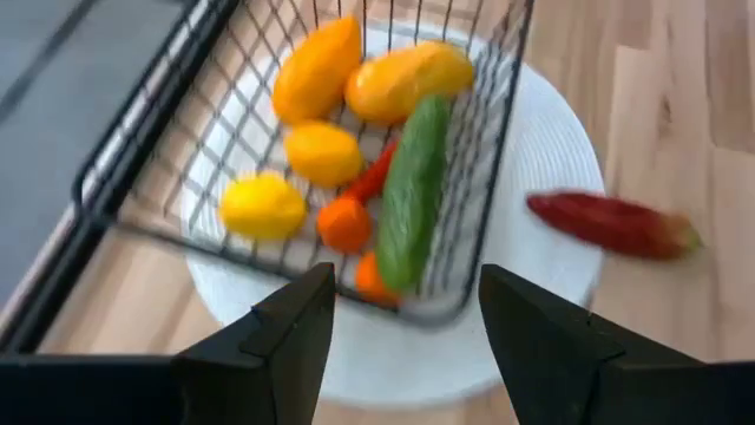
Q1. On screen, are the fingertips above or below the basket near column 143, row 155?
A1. In the picture, the fingertips are below the basket near column 143, row 155.

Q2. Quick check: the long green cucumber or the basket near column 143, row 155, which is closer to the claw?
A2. Between the long green cucumber and the basket, the closer to the fingers is the long green cucumber.

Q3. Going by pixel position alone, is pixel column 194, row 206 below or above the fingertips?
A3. Pixel column 194, row 206 appears above the fingertips in the 2D image.

